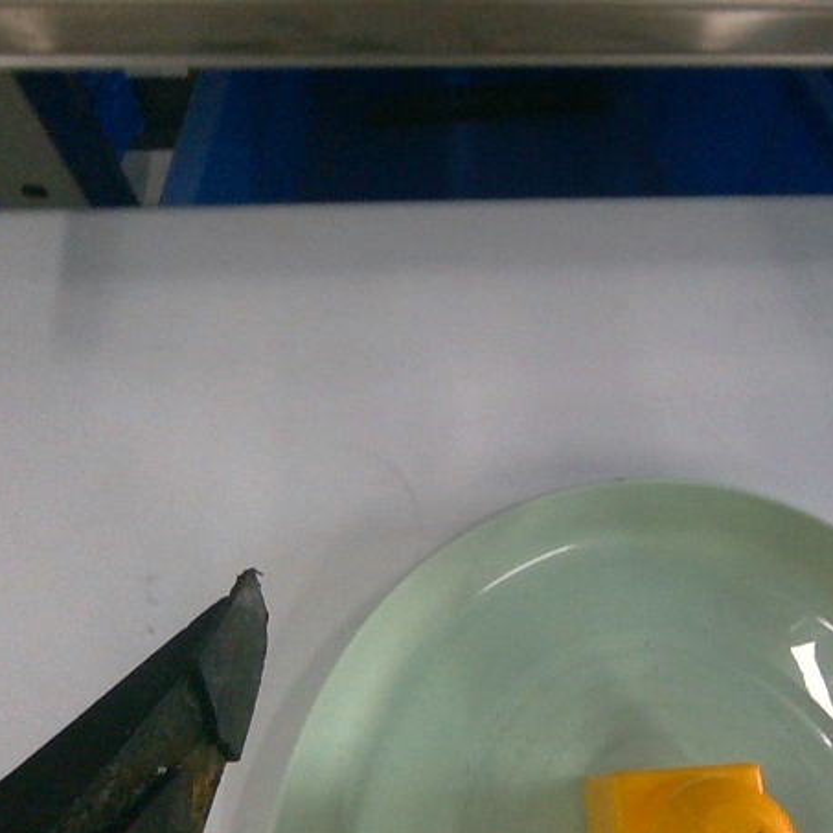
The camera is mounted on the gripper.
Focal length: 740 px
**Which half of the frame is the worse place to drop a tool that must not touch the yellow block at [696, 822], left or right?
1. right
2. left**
1.

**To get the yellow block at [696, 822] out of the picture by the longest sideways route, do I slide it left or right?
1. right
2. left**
2.

